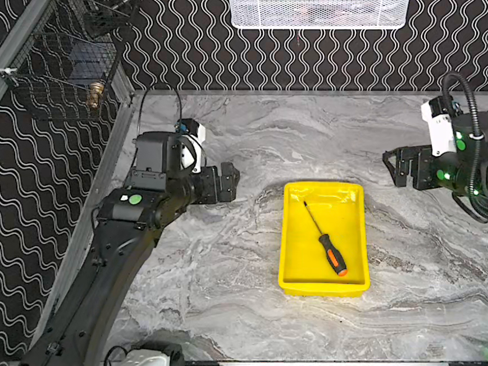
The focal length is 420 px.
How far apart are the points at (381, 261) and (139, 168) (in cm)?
56.1
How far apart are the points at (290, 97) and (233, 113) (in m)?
0.171
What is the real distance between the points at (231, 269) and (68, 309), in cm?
48.3
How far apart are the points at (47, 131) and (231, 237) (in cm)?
45.8
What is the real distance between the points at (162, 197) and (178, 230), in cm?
43.0
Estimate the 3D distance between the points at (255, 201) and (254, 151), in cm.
15.2
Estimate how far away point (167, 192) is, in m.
0.598
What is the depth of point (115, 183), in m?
1.040
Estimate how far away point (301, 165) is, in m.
1.077
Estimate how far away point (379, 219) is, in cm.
97.5
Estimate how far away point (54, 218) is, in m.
0.922
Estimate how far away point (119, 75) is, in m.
1.183
